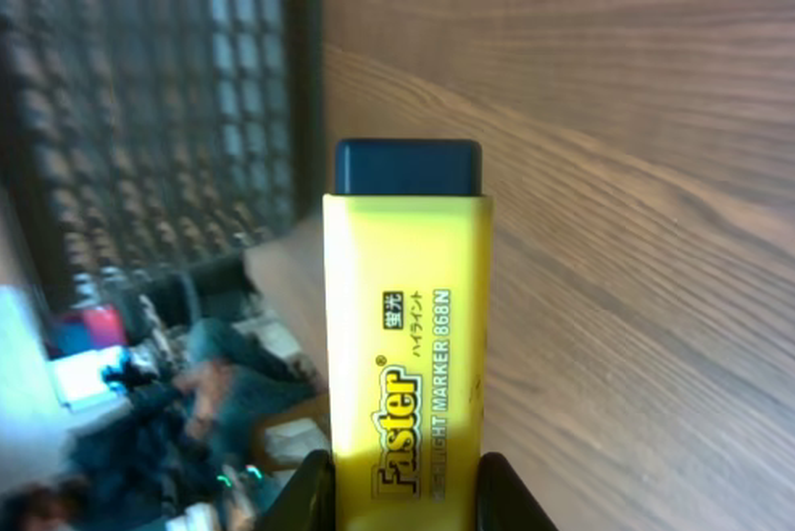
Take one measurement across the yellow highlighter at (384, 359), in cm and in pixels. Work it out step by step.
True size ≈ 2.3 cm
Edge pixels: (329, 359), (482, 359)
Size in pixels = 482 - 329 = 153 px
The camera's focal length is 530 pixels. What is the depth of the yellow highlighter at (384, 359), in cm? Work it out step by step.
Distance from the camera = focal length × true size / size in pixels = 530 × 2.3 / 153 = 8.0 cm
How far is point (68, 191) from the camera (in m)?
0.389
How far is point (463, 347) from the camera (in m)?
0.077
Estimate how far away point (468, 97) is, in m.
0.339
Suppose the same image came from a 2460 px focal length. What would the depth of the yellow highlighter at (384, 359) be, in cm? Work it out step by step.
Distance from the camera = focal length × true size / size in pixels = 2460 × 2.3 / 153 = 37.0 cm
